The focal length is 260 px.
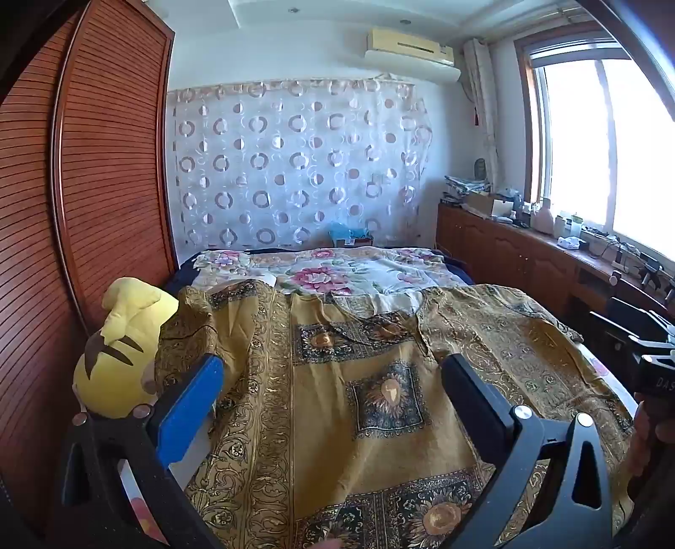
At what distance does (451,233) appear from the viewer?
2.080 m

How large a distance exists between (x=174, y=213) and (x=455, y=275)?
217.7cm

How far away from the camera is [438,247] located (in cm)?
232.4

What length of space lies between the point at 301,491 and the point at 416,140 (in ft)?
7.923

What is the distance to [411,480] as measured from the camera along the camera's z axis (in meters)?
0.166

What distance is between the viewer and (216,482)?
0.159 m

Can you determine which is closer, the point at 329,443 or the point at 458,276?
the point at 329,443

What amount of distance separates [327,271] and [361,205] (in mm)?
1080

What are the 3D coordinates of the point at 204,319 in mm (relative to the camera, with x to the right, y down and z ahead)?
(-163, 44, 312)

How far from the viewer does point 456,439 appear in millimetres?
200

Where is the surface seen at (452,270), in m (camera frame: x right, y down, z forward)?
(0.666, -0.076, 1.308)

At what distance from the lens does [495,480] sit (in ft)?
0.128

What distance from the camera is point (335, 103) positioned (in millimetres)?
1754

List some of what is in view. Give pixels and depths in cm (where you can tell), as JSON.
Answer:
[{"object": "yellow plush toy", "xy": [122, 355], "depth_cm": 39.5}, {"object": "circle-patterned curtain", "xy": [295, 168], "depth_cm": 193.8}, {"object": "slatted wooden wardrobe", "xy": [106, 168]}, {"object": "floral bedspread", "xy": [338, 270], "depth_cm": 129.9}, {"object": "mustard-yellow patterned shirt", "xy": [379, 380], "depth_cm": 27.3}]

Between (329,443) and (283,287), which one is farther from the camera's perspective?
(283,287)

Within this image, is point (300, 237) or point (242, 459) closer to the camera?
point (242, 459)

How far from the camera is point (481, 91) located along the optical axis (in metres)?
1.502

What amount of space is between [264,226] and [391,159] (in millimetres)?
1212
